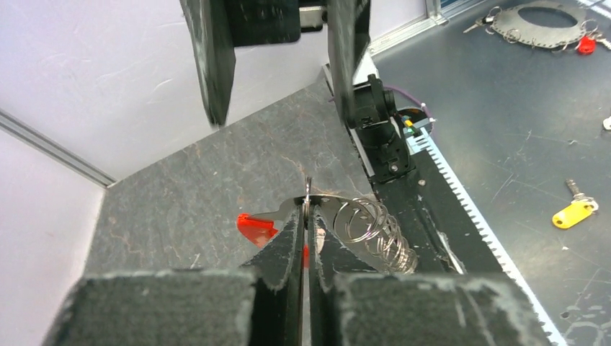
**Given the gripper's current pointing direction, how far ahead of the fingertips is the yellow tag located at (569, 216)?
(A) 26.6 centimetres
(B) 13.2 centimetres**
B

